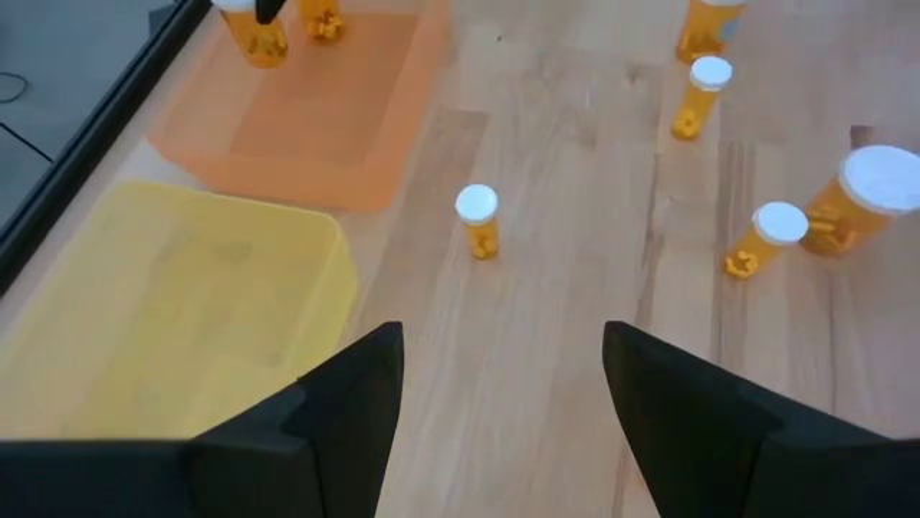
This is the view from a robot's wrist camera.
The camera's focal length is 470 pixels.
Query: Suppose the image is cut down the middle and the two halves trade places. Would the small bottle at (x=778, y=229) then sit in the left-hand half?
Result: yes
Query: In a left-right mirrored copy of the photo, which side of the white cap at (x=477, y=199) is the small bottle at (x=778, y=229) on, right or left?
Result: left
